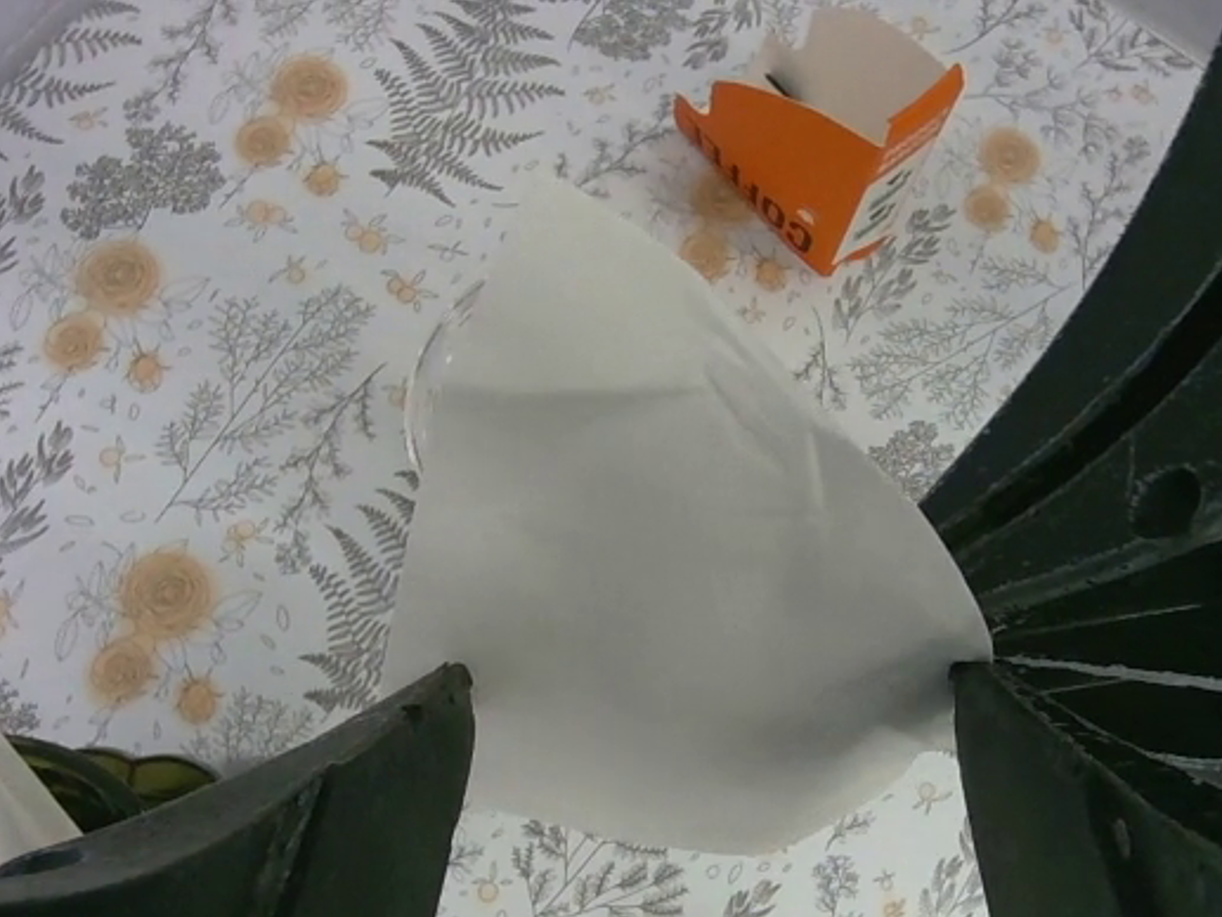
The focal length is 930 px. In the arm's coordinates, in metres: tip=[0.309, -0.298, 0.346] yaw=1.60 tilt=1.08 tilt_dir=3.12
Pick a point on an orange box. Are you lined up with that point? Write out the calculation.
Orange box: at (821, 135)
Going straight down, the gripper lands at: (710, 687)
Offset right in the picture ≈ 0.070 m
Offset up in the picture ≈ 0.271 m
Picture right, in the arm's axes = (cos(yaw), sin(yaw)) = (cos(1.60), sin(1.60)) = (-0.029, 1.000)
Picture up, in the arm's axes = (-sin(yaw), cos(yaw)) = (-1.000, -0.029)
Move = offset right × picture right + offset up × picture up = 0.070 × (-0.029, 1.000) + 0.271 × (-1.000, -0.029) = (-0.273, 0.062) m
Goal = tip + move = (0.309, -0.298) + (-0.273, 0.062) = (0.036, -0.236) m
Length of the move = √((-0.273)² + 0.062²) = 0.280 m
Lined up (within 0.02 m)? 0.280 ≥ 0.02, so no
